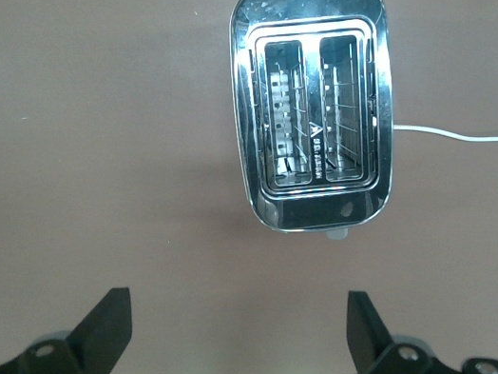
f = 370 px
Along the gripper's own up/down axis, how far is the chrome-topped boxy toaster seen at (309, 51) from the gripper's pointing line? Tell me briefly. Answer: It's 14.5 cm up.
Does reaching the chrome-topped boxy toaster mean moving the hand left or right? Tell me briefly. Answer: From what I can see, right.
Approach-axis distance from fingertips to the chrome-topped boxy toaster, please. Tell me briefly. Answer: 20.3 cm or so.
